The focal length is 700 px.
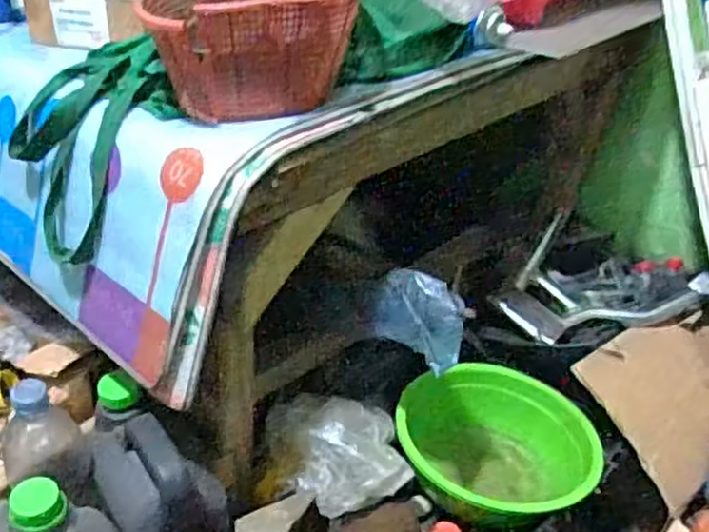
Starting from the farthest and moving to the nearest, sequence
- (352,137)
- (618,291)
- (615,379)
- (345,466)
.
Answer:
(618,291)
(615,379)
(345,466)
(352,137)

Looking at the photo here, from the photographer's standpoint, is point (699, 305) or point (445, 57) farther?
point (699, 305)

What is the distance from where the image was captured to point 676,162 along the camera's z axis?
1055 mm

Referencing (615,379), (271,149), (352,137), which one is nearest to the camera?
(271,149)

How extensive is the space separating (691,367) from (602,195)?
29.9cm

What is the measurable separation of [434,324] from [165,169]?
0.32 meters

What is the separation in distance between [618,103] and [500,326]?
36.7 cm

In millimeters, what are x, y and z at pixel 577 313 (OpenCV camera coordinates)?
(273, 62, 960)

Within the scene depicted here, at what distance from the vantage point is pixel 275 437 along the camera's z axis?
0.80 meters

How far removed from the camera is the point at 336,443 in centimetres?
73.8

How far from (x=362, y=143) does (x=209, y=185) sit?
6.24 inches

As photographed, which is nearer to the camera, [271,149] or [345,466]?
[271,149]

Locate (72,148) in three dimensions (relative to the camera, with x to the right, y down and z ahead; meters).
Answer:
(-0.272, -0.114, 0.648)

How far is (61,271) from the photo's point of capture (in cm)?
67.9

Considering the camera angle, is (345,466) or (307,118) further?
(345,466)

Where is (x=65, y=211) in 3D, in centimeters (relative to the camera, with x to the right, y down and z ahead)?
(-28.4, -5.5, 65.5)

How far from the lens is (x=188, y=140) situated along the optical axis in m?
0.59

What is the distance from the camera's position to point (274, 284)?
0.65 meters

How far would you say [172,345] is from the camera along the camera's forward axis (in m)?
0.60

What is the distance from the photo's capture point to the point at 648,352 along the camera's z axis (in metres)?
0.92

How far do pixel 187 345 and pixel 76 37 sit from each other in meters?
0.41

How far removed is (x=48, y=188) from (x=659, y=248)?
2.796 ft

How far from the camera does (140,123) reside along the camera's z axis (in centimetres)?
61.7
